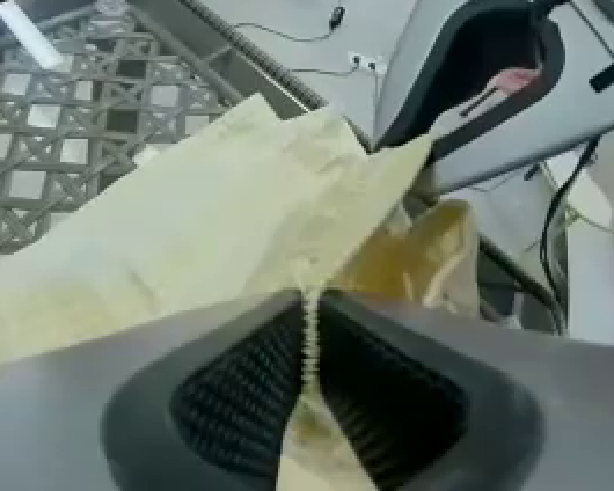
measured depth of the pants at pixel [174, 242]:
7 inches
measured depth of the surface at [251, 22]:
51 inches
measured depth of the surface at [207, 133]:
9 inches
measured depth of the surface at [68, 156]:
8 inches
